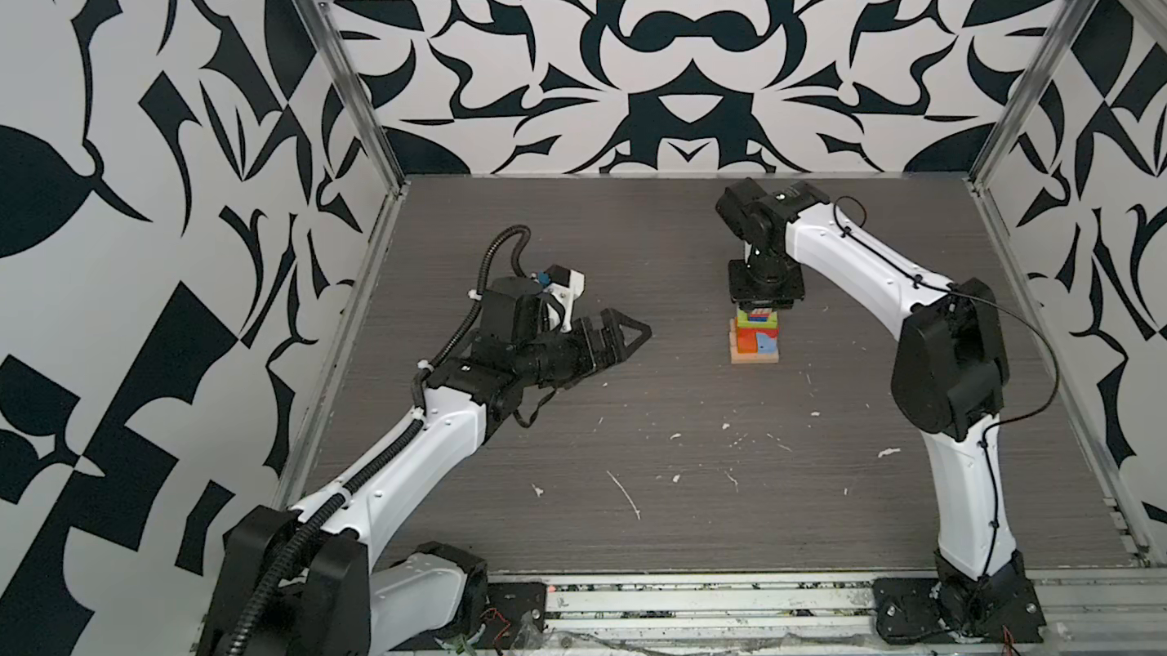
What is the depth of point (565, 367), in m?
0.73
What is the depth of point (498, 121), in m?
1.19
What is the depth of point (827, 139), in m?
1.22
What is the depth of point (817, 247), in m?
0.66
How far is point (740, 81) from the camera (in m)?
1.12
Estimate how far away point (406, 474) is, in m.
0.50
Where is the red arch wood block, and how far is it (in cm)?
(747, 339), 97.1 cm
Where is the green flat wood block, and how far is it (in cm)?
(743, 319), 94.1 cm
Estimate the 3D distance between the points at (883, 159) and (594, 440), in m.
0.80
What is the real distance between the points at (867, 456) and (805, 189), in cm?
41.8
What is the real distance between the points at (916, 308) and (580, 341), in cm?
37.9
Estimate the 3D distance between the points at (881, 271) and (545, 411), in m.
0.42
